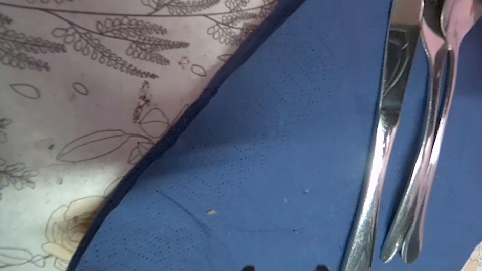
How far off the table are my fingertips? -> The tips are 4.7 cm up.
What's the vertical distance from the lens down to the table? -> The camera is at 11.0 cm.
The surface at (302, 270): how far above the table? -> It's 0.0 cm up.
